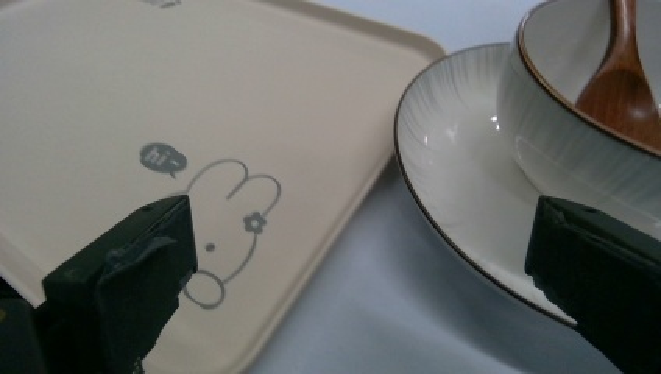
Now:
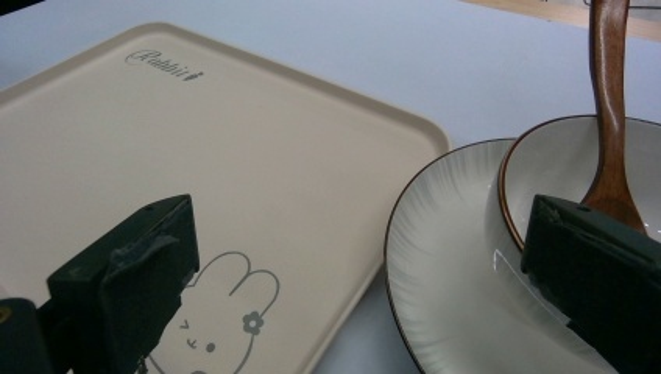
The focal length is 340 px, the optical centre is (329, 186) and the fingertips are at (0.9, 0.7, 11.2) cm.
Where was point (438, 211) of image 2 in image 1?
[442, 114]
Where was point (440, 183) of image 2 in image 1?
[442, 86]
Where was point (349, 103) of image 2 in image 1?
[338, 25]
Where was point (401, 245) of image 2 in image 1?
[411, 142]
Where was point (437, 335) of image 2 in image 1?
[452, 219]
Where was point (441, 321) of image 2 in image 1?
[457, 208]
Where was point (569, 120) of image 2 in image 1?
out of view
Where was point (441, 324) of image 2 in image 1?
[457, 210]
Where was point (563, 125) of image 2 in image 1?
[569, 1]
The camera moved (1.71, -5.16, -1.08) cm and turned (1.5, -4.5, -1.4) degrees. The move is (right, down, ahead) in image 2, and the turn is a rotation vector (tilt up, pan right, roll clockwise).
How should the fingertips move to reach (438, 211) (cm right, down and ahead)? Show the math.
Same point in image 1: (442, 114)
Lens distortion: small
Without the rotation = (442, 114) rotated by (-1.5, 4.5, 1.4) degrees = (474, 124)
Disparity in y = 124 - 211 = -87 px
Pixels from centre = 124 - 186 = -62 px
Depth = (focal length × move down - pixels from centre × move ahead) / disparity = (340 × (-5.16) - (-62) × (-1.08)) / (-87) = (-1754.4 - 66.96) / (-87) = -1821.36 / (-87) = 20.9 cm
Right of the camera = (x - centre x) × depth / focal length = (438 - 329) × 20.9 / 340 = 6.7 cm
Down from the camera = (y - centre y) × depth / focal length = (211 - 186) × 20.9 / 340 = 1.5 cm
From the fingertips = (right, down, depth) - fingertips = (6.7, 1.5, 20.9) - (0.9, 0.7, 11.2) = (5.8, 0.8, 9.7) cm
Would closing now pinch that exact spot? no
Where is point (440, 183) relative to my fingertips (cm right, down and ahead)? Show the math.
Same point in image 1: (442, 86)
Lens distortion: small
Without the rotation = (442, 86) rotated by (-1.5, 4.5, 1.4) degrees = (474, 96)
Disparity in y = 96 - 183 = -87 px
Pixels from centre = 96 - 186 = -90 px
Depth = (focal length × move down - pixels from centre × move ahead) / disparity = (340 × (-5.16) - (-90) × (-1.08)) / (-87) = (-1754.4 - 97.2) / (-87) = -1851.6 / (-87) = 21.3 cm
Right of the camera = (x - centre x) × depth / focal length = (440 - 329) × 21.3 / 340 = 7.0 cm
Down from the camera = (y - centre y) × depth / focal length = (183 - 186) × 21.3 / 340 = -0.2 cm
From the fingertips = (right, down, depth) - fingertips = (7.0, -0.2, 21.3) - (0.9, 0.7, 11.2) = (6.1, -0.9, 10.1) cm
Would closing now pinch that exact spot? no
